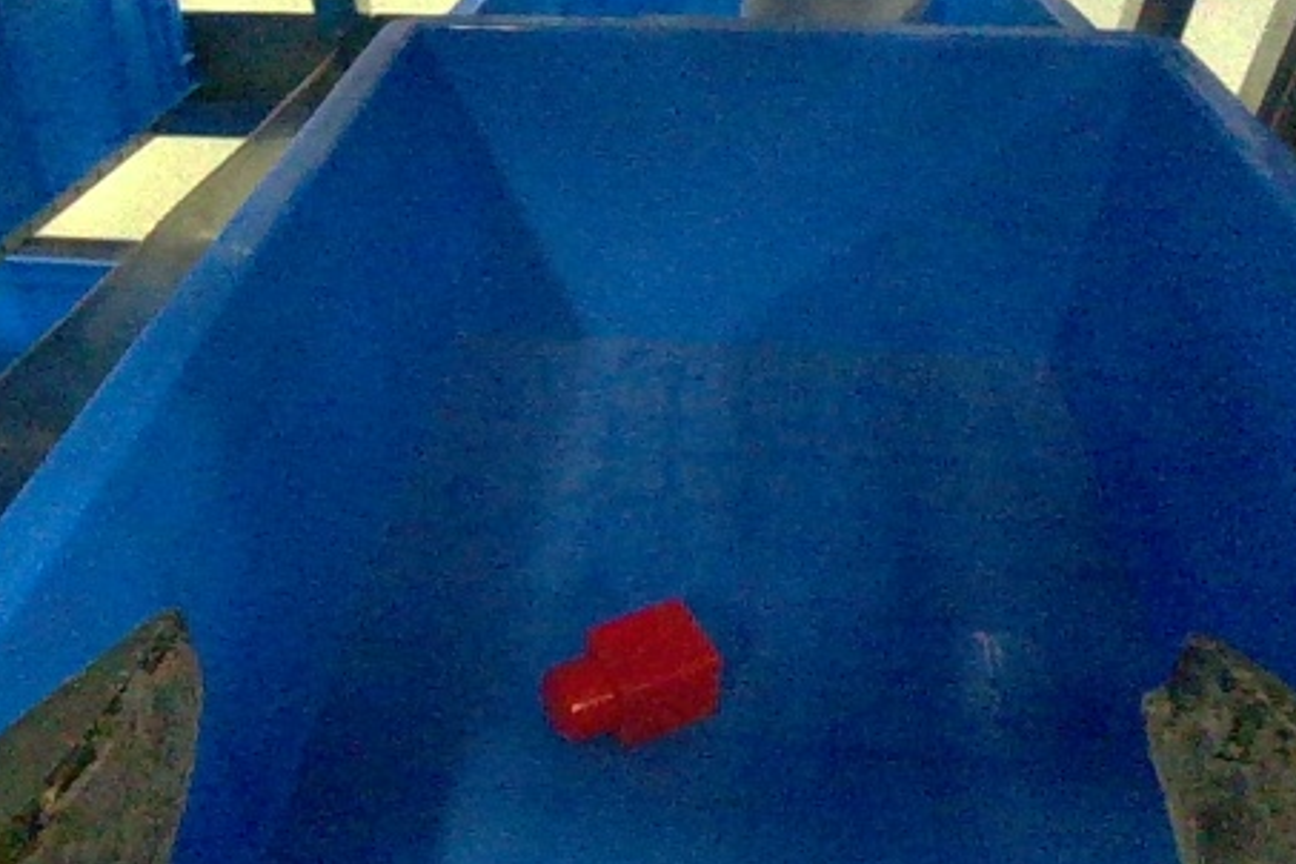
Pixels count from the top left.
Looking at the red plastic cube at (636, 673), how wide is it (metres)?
0.044
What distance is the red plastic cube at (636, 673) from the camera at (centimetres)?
39.4
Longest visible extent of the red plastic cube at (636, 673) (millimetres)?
62
